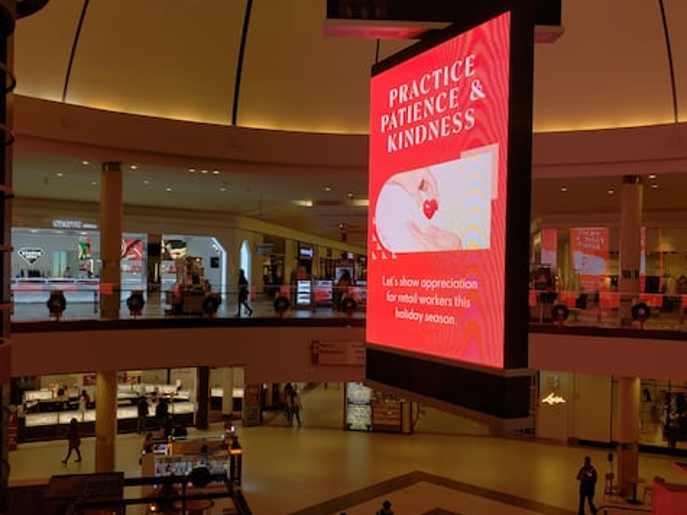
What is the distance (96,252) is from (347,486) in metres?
15.1

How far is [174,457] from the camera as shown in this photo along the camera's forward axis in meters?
13.3

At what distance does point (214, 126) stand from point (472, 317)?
12893 mm

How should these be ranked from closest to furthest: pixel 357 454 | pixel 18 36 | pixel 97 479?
pixel 97 479 < pixel 18 36 < pixel 357 454

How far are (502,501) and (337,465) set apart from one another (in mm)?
4797

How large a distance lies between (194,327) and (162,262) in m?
11.1

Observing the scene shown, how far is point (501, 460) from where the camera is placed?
1831cm

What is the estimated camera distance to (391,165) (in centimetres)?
465

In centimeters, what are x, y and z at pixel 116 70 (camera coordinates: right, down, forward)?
(-528, -435, 1505)

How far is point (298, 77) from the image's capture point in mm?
16630

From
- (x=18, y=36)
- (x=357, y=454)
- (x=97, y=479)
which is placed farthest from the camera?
(x=357, y=454)

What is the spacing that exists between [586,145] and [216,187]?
402 inches

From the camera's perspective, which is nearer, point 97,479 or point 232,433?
point 97,479

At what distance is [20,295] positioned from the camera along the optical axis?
45.8 feet

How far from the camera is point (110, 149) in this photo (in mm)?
14561

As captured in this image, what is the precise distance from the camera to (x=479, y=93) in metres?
3.78

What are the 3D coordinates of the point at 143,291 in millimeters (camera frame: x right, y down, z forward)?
(-4844, 828, 15542)

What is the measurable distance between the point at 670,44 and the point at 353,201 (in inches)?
389

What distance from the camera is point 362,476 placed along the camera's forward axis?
54.1ft

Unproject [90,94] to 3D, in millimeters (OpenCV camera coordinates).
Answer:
(-5834, -3745, 14897)

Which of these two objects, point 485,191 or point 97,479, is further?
point 97,479

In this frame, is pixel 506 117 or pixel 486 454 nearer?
pixel 506 117

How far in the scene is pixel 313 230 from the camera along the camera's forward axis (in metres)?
33.7
